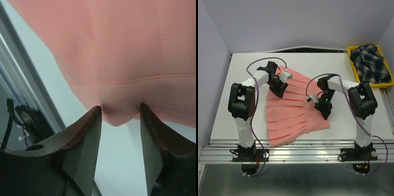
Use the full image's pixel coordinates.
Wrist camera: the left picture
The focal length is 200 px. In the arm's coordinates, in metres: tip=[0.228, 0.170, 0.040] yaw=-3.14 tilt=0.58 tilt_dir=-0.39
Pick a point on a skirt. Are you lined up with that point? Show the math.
Skirt: pixel (167, 21)
Where the gripper would land: (127, 101)
Offset right in the picture ≈ 0.023 m
Offset up in the picture ≈ 0.066 m
Picture right, in the arm's axes = (cos(yaw), sin(yaw)) = (cos(-3.14), sin(-3.14)) = (-1.000, -0.002)
Picture up, in the arm's axes = (-sin(yaw), cos(yaw)) = (0.002, -1.000)
Move = offset right × picture right + offset up × picture up = 0.023 × (-1.000, -0.002) + 0.066 × (0.002, -1.000) = (-0.023, -0.066) m
Goal = tip + move = (0.228, 0.170) + (-0.023, -0.066) = (0.205, 0.104) m
Distance to move = √((-0.023)² + (-0.066)²) = 0.070 m
Lined up (within 0.02 m)? 0.070 ≥ 0.02, so no
